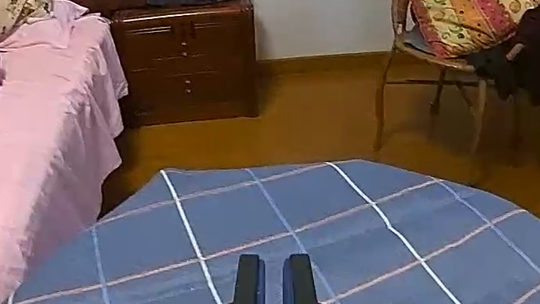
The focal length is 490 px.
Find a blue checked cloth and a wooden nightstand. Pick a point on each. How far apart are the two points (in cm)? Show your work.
Blue checked cloth: pixel (446, 271), depth ~ 41.1 cm
Wooden nightstand: pixel (185, 59), depth ~ 178.8 cm
Difference in the image plane ~ 63.3 cm
Depth difference = 178.8 - 41.1 = 137.7 cm
Straight-line distance = sqrt(difference in the image plane**2 + depth difference**2) = sqrt(63.3**2 + 137.7**2) = 151.6 cm
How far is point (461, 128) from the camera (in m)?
1.845
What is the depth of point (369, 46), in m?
2.342
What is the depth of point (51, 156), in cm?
93.9
